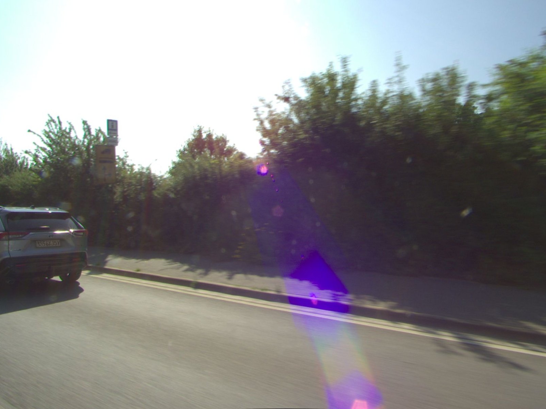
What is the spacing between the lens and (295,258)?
887cm

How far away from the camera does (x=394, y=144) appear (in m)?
7.55

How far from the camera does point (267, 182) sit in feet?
31.2

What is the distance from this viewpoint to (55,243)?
6.06m

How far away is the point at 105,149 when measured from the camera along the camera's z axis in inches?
534

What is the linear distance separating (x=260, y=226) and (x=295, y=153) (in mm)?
2219

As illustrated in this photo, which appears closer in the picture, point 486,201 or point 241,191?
point 486,201

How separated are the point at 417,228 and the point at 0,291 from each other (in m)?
8.01

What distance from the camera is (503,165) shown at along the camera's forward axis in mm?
6656

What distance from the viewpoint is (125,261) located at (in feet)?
32.4

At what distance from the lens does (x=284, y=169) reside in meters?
8.98

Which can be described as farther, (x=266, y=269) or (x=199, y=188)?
(x=199, y=188)

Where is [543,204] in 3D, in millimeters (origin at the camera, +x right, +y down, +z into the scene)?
(5091, -3, 6152)

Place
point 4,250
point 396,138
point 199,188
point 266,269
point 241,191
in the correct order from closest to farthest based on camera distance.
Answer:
point 4,250
point 396,138
point 266,269
point 241,191
point 199,188

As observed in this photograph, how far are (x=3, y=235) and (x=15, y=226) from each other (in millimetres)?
231

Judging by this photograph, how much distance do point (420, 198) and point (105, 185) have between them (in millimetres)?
12567

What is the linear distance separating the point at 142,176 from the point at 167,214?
89.2 inches

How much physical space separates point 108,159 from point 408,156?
11.5 meters

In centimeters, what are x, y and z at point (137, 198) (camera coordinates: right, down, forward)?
(-498, -20, 1253)

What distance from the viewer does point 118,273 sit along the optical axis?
8769 millimetres

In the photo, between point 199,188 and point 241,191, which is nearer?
point 241,191

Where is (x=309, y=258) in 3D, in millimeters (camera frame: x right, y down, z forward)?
(956, 1342, 8613)

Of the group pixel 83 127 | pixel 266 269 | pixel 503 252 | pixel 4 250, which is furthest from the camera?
pixel 83 127
